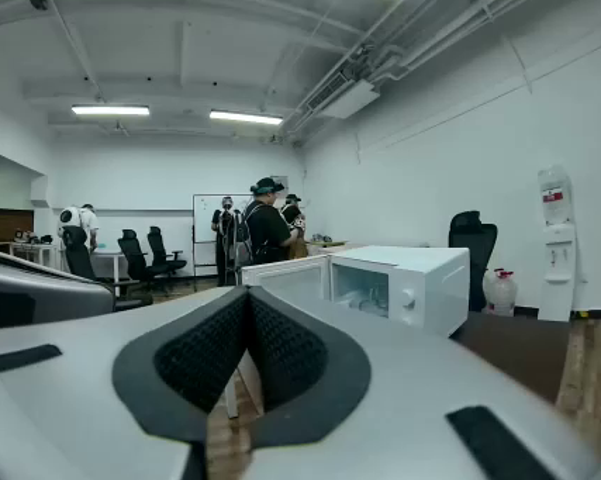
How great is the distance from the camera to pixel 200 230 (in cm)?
364.2

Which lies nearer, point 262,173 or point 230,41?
point 230,41

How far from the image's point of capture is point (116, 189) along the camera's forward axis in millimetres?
3065

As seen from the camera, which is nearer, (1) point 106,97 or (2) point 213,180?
(1) point 106,97

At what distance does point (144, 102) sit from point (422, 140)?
4.334 metres

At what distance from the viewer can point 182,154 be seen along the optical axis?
12.045ft

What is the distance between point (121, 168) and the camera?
306.6 cm

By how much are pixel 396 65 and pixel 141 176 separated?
465.9 centimetres

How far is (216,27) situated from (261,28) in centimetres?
57.5

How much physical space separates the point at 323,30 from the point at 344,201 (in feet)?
9.508

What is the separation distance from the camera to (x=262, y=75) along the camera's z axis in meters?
2.675

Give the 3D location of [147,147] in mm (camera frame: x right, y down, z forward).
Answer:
(-3067, -1777, 3273)

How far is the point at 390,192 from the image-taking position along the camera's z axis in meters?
3.161

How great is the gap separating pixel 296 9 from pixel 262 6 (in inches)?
15.64

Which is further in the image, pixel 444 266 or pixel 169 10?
pixel 169 10

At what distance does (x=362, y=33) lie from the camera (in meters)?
1.967

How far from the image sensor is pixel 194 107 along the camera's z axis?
3028 mm

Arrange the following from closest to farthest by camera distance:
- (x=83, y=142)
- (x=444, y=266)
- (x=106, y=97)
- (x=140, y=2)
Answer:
(x=444, y=266)
(x=140, y=2)
(x=106, y=97)
(x=83, y=142)

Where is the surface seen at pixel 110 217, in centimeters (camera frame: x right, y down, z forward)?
(-359.9, -24.5, 308.6)

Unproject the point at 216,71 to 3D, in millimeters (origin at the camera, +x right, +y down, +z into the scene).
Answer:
(-1191, -2523, 2368)

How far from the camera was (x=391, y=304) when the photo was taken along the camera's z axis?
0.653 metres

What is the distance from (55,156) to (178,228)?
10.166 feet

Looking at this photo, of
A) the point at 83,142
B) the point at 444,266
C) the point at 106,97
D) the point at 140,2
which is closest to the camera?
the point at 444,266
